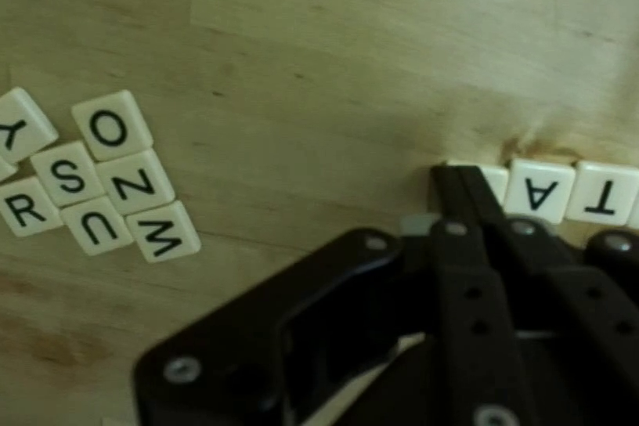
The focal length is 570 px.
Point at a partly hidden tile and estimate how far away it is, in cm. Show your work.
Pixel: (22, 201)
Edge pixels: (11, 182), (42, 231)
Apparent span = sqrt((42 - 11)^2 + (231 - 182)^2) = 58 px
Physical span: about 1.8 cm
Distance = focal length * physical span / apparent span = 570 * 1.8 / 58 = 17.7 cm
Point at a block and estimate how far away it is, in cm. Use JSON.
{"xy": [12, 121], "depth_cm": 17.0}
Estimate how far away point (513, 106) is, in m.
0.163
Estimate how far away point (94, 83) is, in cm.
16.8
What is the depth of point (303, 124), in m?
0.169
